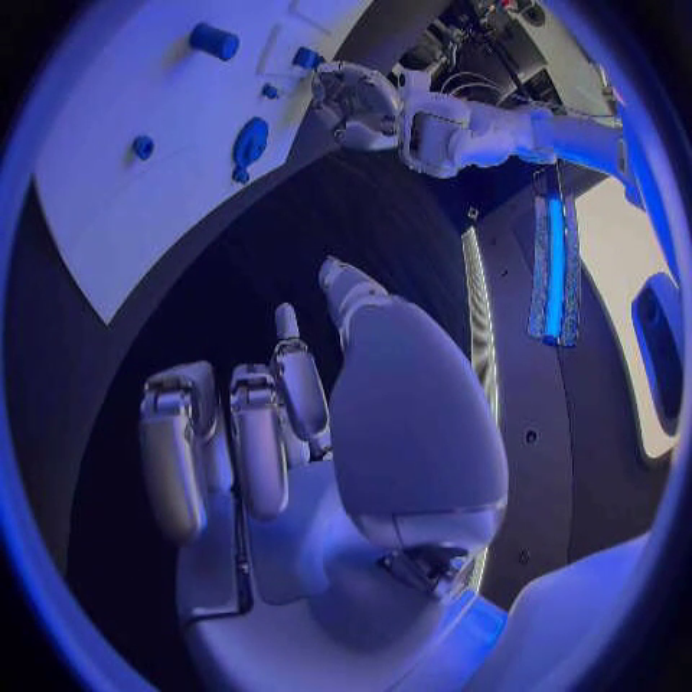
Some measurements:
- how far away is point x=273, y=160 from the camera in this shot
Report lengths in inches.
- Roughly 11.5in.
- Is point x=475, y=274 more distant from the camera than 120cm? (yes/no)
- yes
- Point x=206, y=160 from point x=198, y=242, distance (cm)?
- I get 13.6cm.
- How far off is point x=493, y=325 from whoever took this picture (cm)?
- The camera is 167.9cm from point x=493, y=325.
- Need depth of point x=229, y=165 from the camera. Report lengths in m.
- Roughly 0.194m.
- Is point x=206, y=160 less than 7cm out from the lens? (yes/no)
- no
